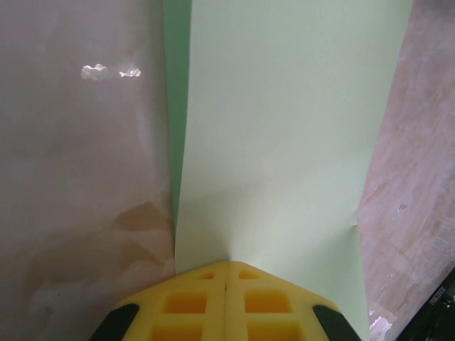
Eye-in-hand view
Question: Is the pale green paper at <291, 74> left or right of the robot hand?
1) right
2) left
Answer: 1) right

